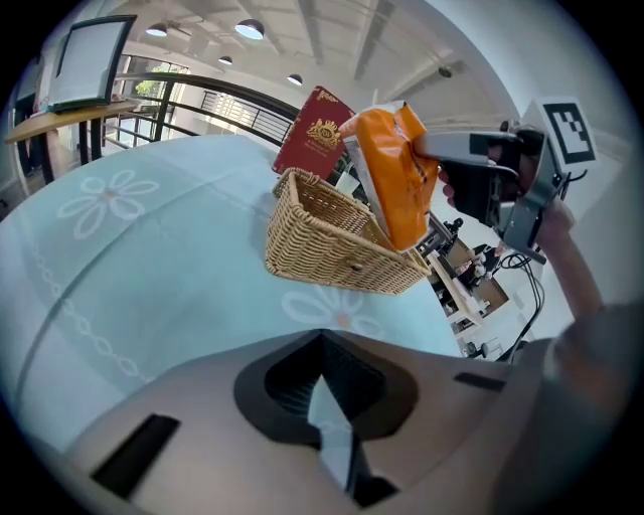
Question: Distance of the point at (352, 360) from the lens?
Answer: 68 mm

Question: Estimate how far from the lens the point at (274, 266) is.
Answer: 175 mm

Question: When you look at this photo, can you tell me which of the two, the point at (248, 315) or the point at (359, 352), is positioned farther away from the camera that took it?
Answer: the point at (248, 315)

